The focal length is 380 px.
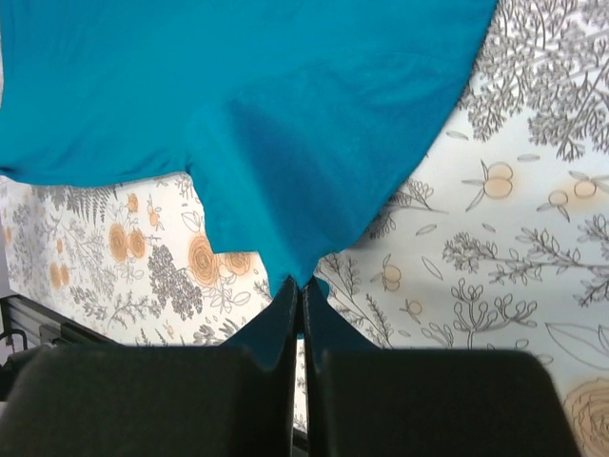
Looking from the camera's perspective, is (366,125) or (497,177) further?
(366,125)

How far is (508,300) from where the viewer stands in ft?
0.526

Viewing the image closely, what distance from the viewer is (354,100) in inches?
7.40

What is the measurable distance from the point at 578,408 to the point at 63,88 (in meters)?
0.506

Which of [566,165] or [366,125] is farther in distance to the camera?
[366,125]

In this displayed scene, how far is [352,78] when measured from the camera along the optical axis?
188 mm

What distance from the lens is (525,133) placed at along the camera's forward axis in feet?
0.489

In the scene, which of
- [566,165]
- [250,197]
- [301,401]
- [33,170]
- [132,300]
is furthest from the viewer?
[33,170]

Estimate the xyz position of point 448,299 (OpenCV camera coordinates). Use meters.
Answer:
(0.068, 0.032, 0.177)

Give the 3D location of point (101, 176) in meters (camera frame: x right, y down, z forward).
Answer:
(-0.208, -0.057, 0.379)

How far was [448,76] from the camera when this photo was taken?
0.529 ft

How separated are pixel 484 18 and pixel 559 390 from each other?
156 mm

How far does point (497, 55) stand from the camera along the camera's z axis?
152mm

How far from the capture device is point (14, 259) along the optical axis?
0.648 metres

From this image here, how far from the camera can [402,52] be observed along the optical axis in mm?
172

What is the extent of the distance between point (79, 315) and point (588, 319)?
0.531 m

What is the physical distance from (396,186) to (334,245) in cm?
4.2

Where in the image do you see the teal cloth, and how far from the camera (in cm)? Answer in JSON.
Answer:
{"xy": [285, 104], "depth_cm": 20.6}
